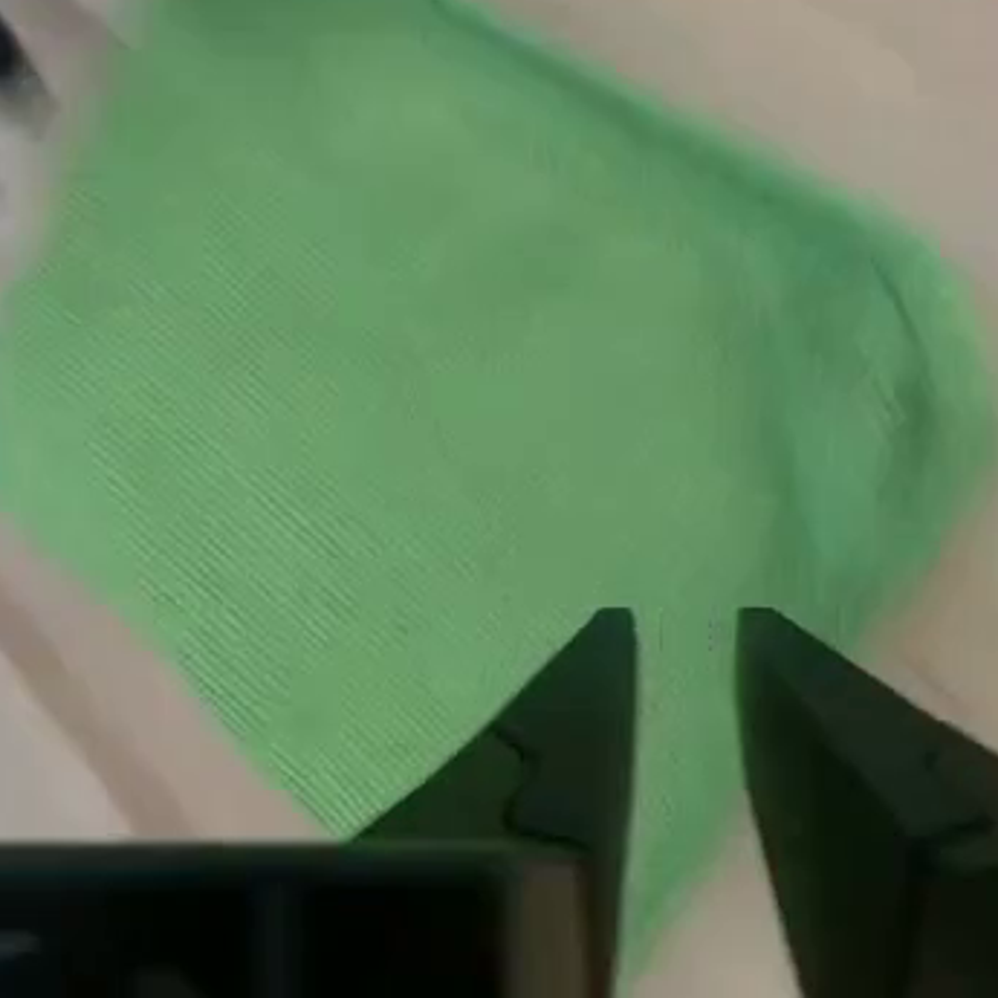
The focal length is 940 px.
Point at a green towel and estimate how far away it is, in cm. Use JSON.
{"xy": [464, 365], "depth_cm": 19.3}
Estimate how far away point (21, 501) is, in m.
0.238
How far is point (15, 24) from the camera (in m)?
0.243
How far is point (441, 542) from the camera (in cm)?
19.4
